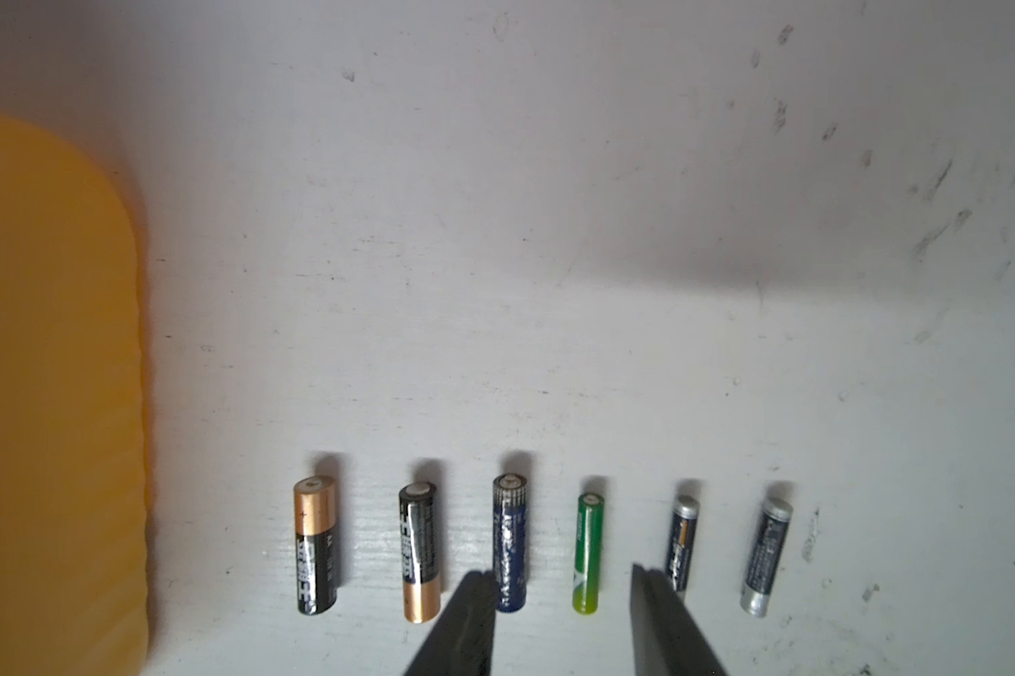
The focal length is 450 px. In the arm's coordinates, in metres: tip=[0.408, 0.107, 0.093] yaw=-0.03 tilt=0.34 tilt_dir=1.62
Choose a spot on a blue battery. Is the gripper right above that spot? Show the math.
Blue battery: at (510, 485)
Where the gripper would land: (564, 449)
Offset right in the image ≈ -0.020 m
Offset up in the image ≈ -0.010 m
Image right, in the arm's axes = (cos(yaw), sin(yaw)) = (cos(-0.03), sin(-0.03)) = (1.000, -0.030)
Image up, in the arm's axes = (-sin(yaw), cos(yaw)) = (0.030, 1.000)
Move = offset right * image right + offset up * image up = -0.020 * (1.000, -0.030) + (-0.010) * (0.030, 1.000) = (-0.020, -0.009) m
New position = tip + move = (0.408, 0.107) + (-0.020, -0.009) = (0.388, 0.098) m
Distance to move = sqrt((-0.020)^2 + (-0.009)^2) = 0.022 m
Lined up (within 0.02 m)? 0.022 >= 0.02, so no
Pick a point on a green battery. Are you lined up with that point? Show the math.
Green battery: at (591, 502)
Where the gripper would land: (564, 449)
Offset right in the image ≈ 0.011 m
Offset up in the image ≈ -0.017 m
Image right, in the arm's axes = (cos(yaw), sin(yaw)) = (cos(-0.03), sin(-0.03)) = (1.000, -0.030)
Image up, in the arm's axes = (-sin(yaw), cos(yaw)) = (0.030, 1.000)
Move = offset right * image right + offset up * image up = 0.011 * (1.000, -0.030) + (-0.017) * (0.030, 1.000) = (0.010, -0.017) m
New position = tip + move = (0.408, 0.107) + (0.010, -0.017) = (0.418, 0.090) m
Distance to move = sqrt(0.010^2 + (-0.017)^2) = 0.01972 m
Lined up (within 0.02 m)? 0.01972 < 0.02, so yes
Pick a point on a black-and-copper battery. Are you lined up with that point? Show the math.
Black-and-copper battery: at (317, 488)
Where the gripper would land: (564, 449)
Offset right in the image ≈ -0.093 m
Offset up in the image ≈ -0.013 m
Image right, in the arm's axes = (cos(yaw), sin(yaw)) = (cos(-0.03), sin(-0.03)) = (1.000, -0.030)
Image up, in the arm's axes = (-sin(yaw), cos(yaw)) = (0.030, 1.000)
Move = offset right * image right + offset up * image up = -0.093 * (1.000, -0.030) + (-0.013) * (0.030, 1.000) = (-0.093, -0.010) m
New position = tip + move = (0.408, 0.107) + (-0.093, -0.010) = (0.315, 0.097) m
Distance to move = sqrt((-0.093)^2 + (-0.010)^2) = 0.094 m
Lined up (within 0.02 m)? 0.094 >= 0.02, so no
